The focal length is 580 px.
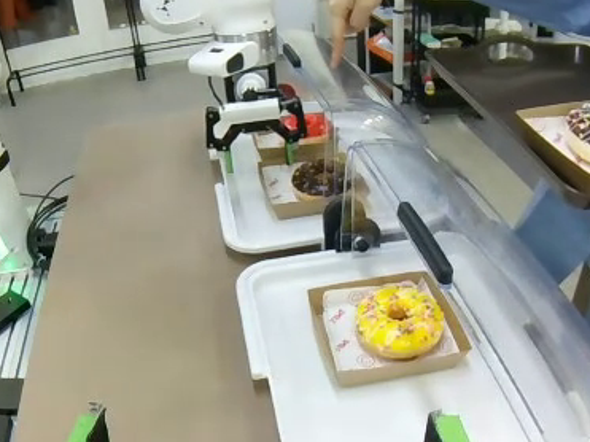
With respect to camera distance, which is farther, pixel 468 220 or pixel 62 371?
pixel 62 371

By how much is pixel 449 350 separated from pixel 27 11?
385.1 centimetres

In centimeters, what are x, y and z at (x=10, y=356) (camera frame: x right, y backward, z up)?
(-44.4, -81.3, -20.9)

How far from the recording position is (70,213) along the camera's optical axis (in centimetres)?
87.2

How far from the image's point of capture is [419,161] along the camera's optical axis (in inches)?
22.71

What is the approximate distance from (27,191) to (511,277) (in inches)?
103.34

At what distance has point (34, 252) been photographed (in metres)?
1.004

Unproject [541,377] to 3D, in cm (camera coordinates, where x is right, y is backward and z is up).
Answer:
(15.5, -33.0, -9.4)

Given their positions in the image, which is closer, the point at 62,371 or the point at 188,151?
the point at 62,371

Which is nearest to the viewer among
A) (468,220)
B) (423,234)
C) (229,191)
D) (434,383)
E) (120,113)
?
(423,234)

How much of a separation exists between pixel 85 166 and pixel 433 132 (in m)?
2.309

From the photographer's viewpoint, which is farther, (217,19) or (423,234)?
(217,19)

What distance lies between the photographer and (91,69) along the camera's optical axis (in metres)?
3.959

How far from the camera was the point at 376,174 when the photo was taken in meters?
0.553

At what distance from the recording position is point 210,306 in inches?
26.57

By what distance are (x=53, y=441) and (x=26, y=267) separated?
56.0 cm

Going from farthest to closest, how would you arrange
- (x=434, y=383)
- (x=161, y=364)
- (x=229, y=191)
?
(x=229, y=191)
(x=161, y=364)
(x=434, y=383)

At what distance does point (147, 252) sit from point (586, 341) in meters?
0.575

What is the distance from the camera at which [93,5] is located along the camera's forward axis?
12.197ft

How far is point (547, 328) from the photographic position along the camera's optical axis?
1.219 feet

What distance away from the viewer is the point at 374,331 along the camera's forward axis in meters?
0.581

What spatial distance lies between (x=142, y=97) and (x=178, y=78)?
14.88 inches

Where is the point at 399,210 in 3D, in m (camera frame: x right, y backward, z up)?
(0.084, -0.458, 0.009)
